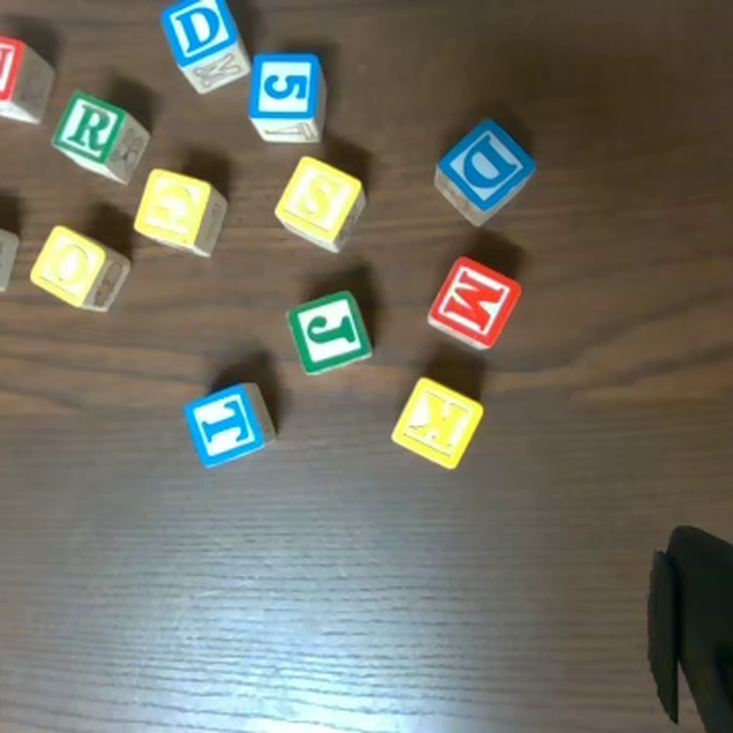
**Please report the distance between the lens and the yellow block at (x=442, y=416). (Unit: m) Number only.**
0.281

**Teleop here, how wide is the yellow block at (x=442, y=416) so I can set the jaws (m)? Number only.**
0.031

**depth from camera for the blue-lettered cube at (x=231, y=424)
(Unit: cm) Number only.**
29.5

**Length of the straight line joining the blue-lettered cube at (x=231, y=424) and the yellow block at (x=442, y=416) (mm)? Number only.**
93

